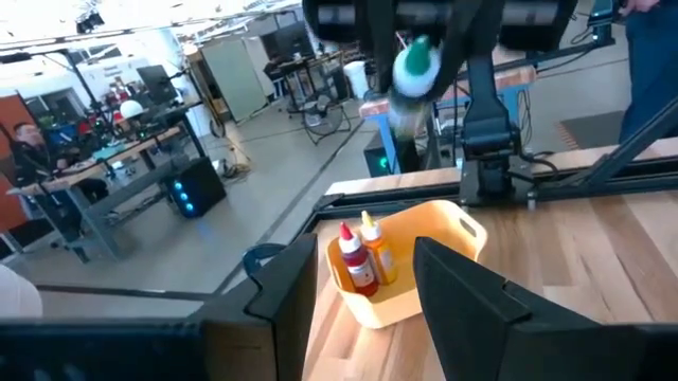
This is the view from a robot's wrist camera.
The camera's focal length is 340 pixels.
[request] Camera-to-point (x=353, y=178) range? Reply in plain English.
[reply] The image puts point (x=353, y=178) at a depth of 316 centimetres.
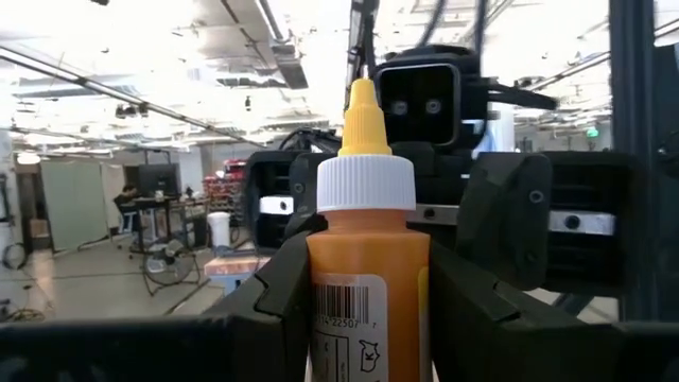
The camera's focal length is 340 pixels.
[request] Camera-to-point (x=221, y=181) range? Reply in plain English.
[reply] The image puts point (x=221, y=181) at a depth of 533 centimetres.
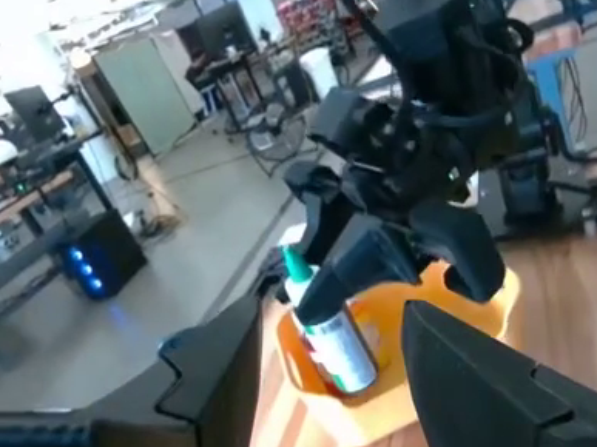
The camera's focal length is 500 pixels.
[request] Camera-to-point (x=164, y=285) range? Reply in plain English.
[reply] The image puts point (x=164, y=285) at a depth of 323 centimetres.
